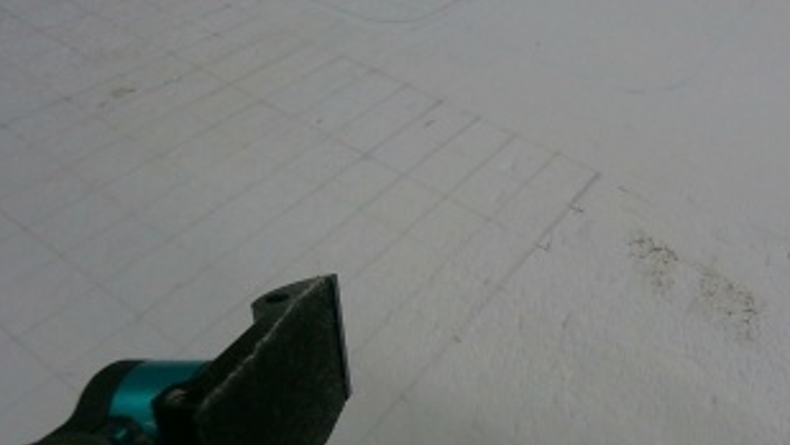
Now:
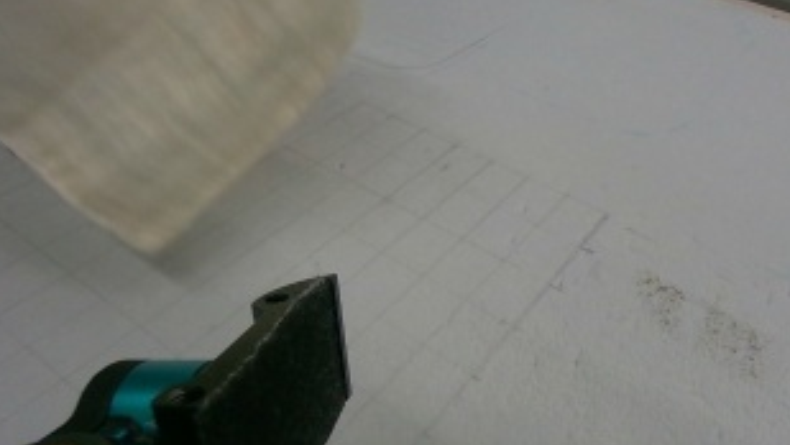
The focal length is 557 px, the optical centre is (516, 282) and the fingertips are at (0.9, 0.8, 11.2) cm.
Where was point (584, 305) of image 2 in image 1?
[572, 266]
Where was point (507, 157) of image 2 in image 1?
[494, 113]
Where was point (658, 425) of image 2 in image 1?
[648, 389]
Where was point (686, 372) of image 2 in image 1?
[679, 335]
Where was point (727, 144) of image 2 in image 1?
[726, 103]
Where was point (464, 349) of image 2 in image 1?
[445, 309]
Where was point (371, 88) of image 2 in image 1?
[352, 42]
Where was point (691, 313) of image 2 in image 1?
[685, 275]
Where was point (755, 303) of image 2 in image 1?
[752, 264]
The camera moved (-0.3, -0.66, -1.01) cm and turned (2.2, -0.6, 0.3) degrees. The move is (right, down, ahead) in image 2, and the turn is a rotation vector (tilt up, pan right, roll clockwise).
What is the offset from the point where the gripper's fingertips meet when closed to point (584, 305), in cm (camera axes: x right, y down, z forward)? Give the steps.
Match in image 1: (572, 266)
Lens distortion: small
Corrected for the turn = (572, 266) rotated by (-2.2, 0.6, -0.3) degrees = (578, 287)
Disparity in y = 287 - 305 = -18 px
Pixels from centre = 287 - 282 = 5 px
Depth = (focal length · move down - pixels from centre · move ahead) / disparity = (557 · (-0.66) - 5 · (-1.01)) / (-18) = (-367.62 - (-5.05)) / (-18) = -362.57 / (-18) = 20.1 cm
Right of the camera = (x - centre x) · depth / focal length = (584 - 516) · 20.1 / 557 = 2.5 cm
Down from the camera = (y - centre y) · depth / focal length = (305 - 282) · 20.1 / 557 = 0.8 cm
Offset = (right, down, depth) - fingertips = (2.5, 0.8, 20.1) - (0.9, 0.8, 11.2) = (1.6, 0.0, 8.9) cm
Between the fingers? no
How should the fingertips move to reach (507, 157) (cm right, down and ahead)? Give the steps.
Match in image 1: (494, 113)
Lens distortion: small
Corrected for the turn = (494, 113) rotated by (-2.2, 0.6, -0.3) degrees = (499, 136)
Disparity in y = 136 - 157 = -21 px
Pixels from centre = 136 - 282 = -146 px
Depth = (focal length · move down - pixels from centre · move ahead) / disparity = (557 · (-0.66) - (-146) · (-1.01)) / (-21) = (-367.62 - 147.46) / (-21) = -515.08 / (-21) = 24.5 cm
Right of the camera = (x - centre x) · depth / focal length = (507 - 516) · 24.5 / 557 = -0.4 cm
Down from the camera = (y - centre y) · depth / focal length = (157 - 282) · 24.5 / 557 = -5.5 cm
Offset = (right, down, depth) - fingertips = (-0.4, -5.5, 24.5) - (0.9, 0.8, 11.2) = (-1.3, -6.3, 13.3) cm
Between the fingers? no
